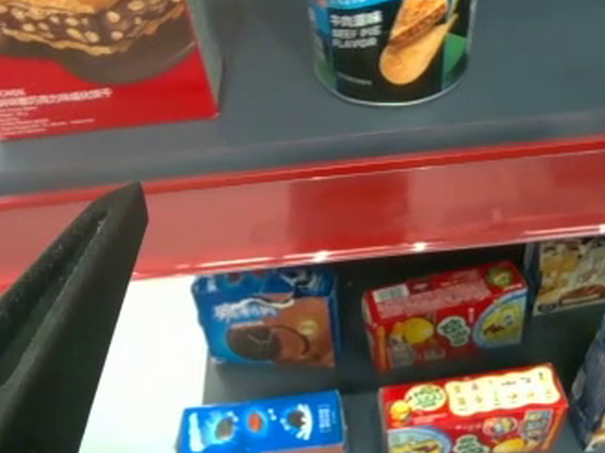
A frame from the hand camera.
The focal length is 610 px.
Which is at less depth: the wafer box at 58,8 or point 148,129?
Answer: The wafer box at 58,8 is in front.
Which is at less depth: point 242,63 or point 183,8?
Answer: Point 183,8 is in front.
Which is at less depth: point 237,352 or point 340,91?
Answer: Point 340,91 is in front.
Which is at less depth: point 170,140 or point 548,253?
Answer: Point 170,140 is in front.
